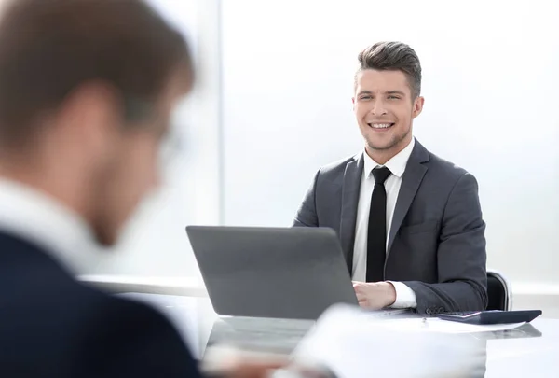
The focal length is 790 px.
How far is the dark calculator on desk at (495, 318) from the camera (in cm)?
225.0
